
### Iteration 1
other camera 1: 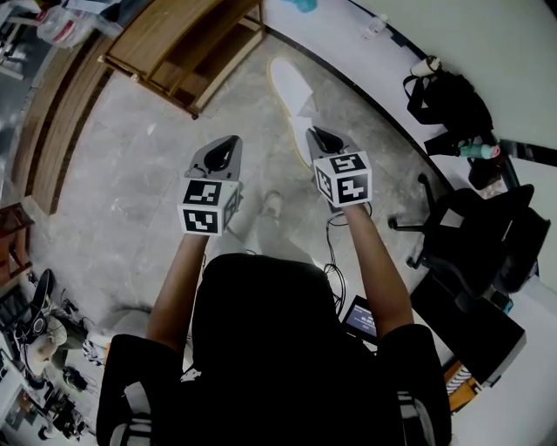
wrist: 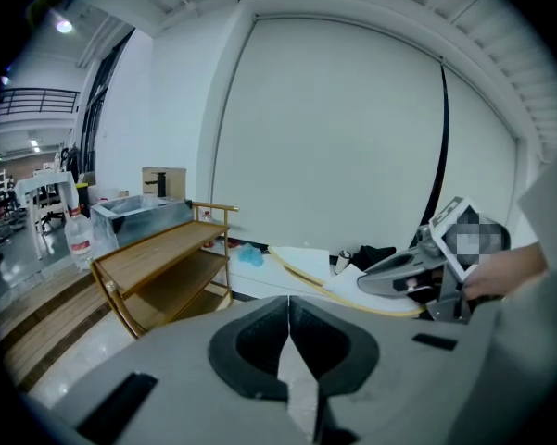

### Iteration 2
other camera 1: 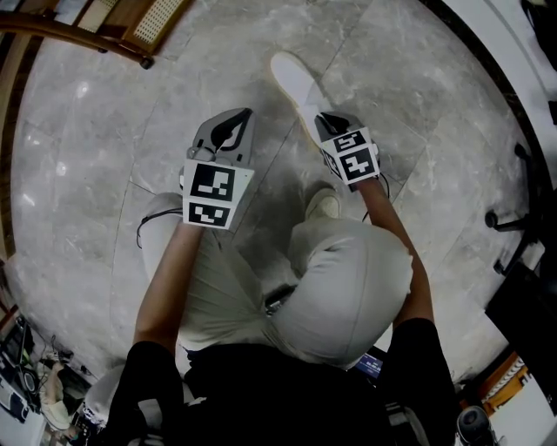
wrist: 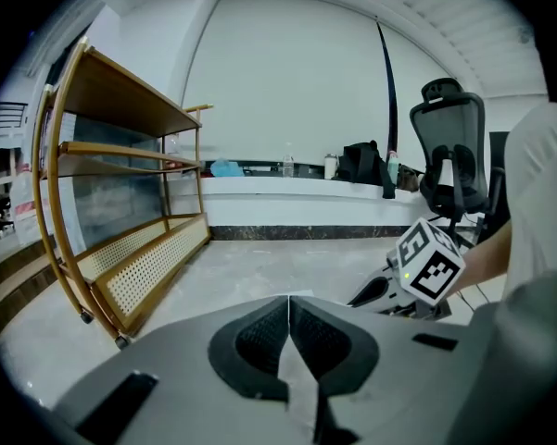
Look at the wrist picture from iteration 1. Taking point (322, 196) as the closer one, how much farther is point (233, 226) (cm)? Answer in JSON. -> {"estimate_cm": 18.1}
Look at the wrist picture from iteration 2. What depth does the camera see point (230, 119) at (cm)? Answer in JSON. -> {"estimate_cm": 82.3}
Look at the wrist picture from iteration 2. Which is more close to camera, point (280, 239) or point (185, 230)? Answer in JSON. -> {"estimate": "point (185, 230)"}
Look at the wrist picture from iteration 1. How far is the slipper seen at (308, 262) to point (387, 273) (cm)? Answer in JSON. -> {"estimate_cm": 13.2}
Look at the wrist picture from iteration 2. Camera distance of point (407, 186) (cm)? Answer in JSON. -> {"estimate_cm": 88.5}
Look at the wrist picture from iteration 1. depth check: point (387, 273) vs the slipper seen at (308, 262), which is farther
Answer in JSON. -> {"estimate": "slipper seen at (308, 262)"}
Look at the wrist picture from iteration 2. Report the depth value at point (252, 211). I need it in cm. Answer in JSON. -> {"estimate_cm": 84.3}
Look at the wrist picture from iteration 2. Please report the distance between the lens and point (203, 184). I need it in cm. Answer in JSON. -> {"estimate_cm": 77.1}
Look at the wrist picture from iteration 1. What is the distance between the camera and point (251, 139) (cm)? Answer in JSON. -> {"estimate_cm": 90.1}
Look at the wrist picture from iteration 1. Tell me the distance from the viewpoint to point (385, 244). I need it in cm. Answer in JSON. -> {"estimate_cm": 92.8}
